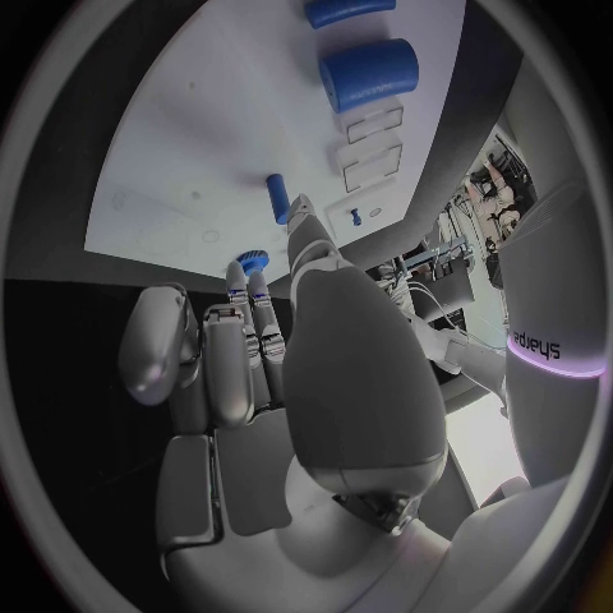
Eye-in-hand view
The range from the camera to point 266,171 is 14cm.
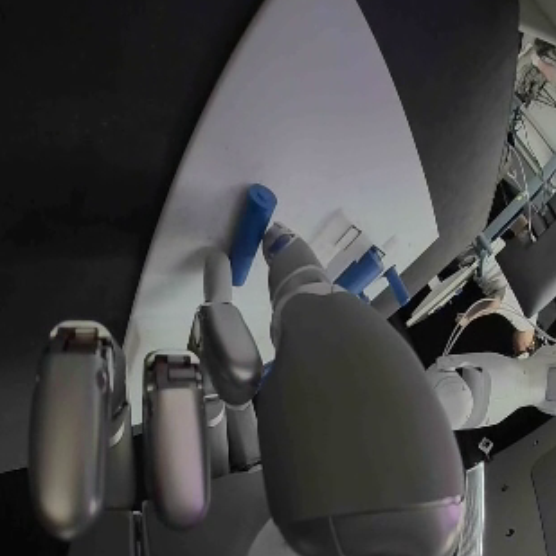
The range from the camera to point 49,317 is 10cm.
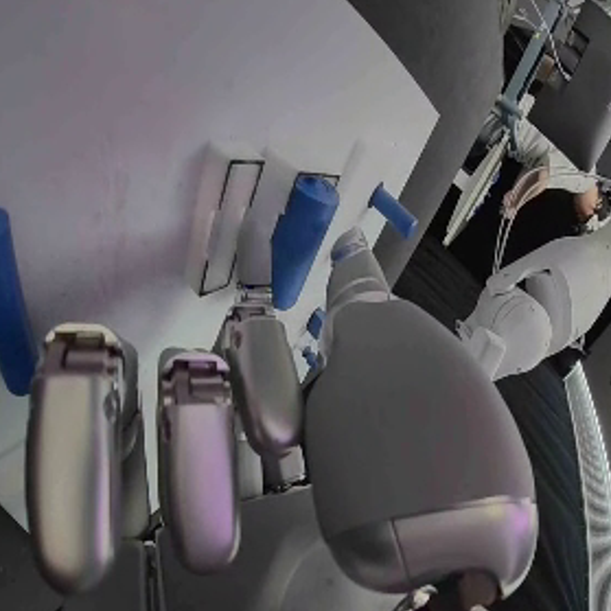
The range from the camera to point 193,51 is 8cm.
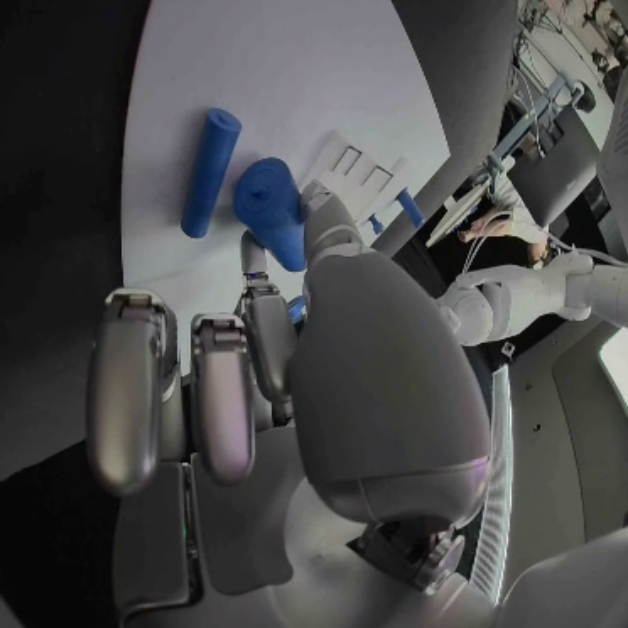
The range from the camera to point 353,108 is 12cm.
